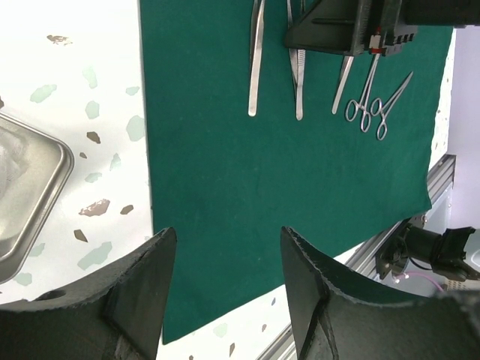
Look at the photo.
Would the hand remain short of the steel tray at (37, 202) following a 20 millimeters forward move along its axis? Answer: yes
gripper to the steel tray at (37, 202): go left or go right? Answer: left
